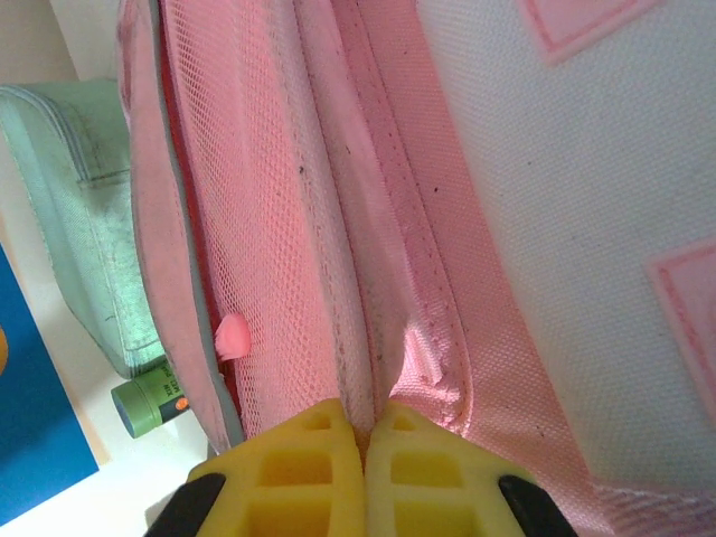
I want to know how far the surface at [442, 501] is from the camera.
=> 61 mm
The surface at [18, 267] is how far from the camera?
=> 520 mm
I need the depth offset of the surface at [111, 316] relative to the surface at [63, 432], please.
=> -171 mm
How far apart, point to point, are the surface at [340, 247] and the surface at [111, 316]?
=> 350 mm
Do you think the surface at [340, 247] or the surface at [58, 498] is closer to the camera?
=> the surface at [340, 247]
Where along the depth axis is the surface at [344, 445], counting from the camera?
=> 75 mm
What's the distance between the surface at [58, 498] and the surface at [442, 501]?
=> 665 mm
